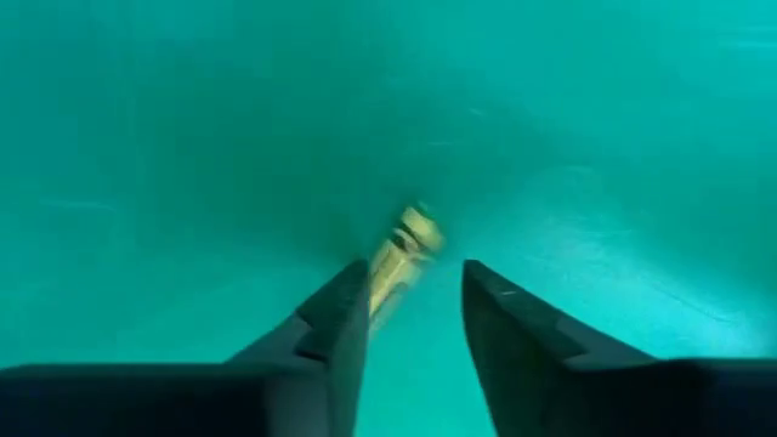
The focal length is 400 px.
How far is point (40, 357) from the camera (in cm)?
11.6
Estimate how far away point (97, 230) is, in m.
0.105
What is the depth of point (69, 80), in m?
0.091
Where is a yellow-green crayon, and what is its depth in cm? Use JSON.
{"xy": [403, 248], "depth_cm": 11.7}
